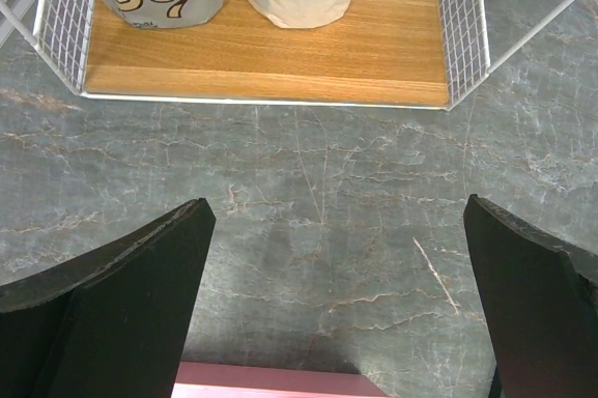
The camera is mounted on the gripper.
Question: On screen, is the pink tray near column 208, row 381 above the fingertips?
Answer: no

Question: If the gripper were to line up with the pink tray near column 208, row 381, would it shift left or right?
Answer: left

